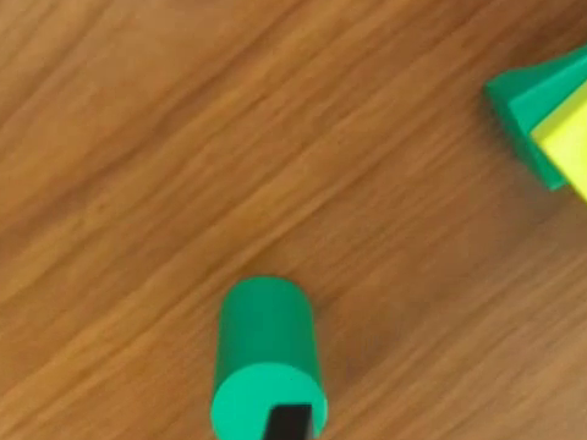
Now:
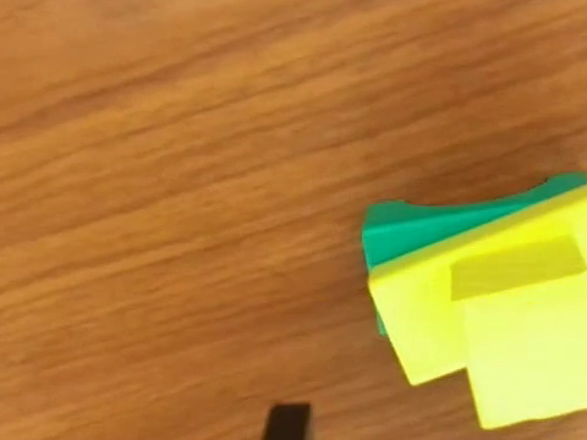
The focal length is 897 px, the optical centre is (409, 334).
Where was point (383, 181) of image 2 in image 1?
[489, 58]
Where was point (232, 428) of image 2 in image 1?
[426, 334]
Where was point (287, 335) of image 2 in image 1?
[448, 232]
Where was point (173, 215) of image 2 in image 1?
[313, 165]
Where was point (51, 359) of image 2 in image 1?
hidden
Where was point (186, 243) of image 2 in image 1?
[333, 186]
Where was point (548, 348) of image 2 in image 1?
out of view
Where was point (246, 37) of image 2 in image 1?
out of view
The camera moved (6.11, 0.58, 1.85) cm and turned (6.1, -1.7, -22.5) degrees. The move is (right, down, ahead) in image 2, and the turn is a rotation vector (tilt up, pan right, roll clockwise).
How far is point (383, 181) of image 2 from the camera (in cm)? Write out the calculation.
Match in image 1: (489, 58)
Lens distortion: small
Corrected for the turn = (489, 58) rotated by (-6.1, 1.7, 22.5) degrees = (592, 211)
Parallax in x = 592 - 383 = 209 px
Pixels from centre = 592 - 409 = 183 px
Depth = (focal length * move right - pixels from centre * move ahead) / parallax = (897 * 6.11 - 183 * 1.85) / 209 = (5480.67 - 338.55) / 209 = 5142.12 / 209 = 24.6 cm
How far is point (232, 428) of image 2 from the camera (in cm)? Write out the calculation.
Match in image 1: (426, 334)
Lens distortion: small
Corrected for the turn = (426, 334) rotated by (-6.1, 1.7, 22.5) degrees = (432, 439)
Parallax in x = 432 - 232 = 200 px
Pixels from centre = 432 - 409 = 23 px
Depth = (focal length * move right - pixels from centre * move ahead) / parallax = (897 * 6.11 - 23 * 1.85) / 200 = (5480.67 - 42.55) / 200 = 5438.12 / 200 = 27.2 cm
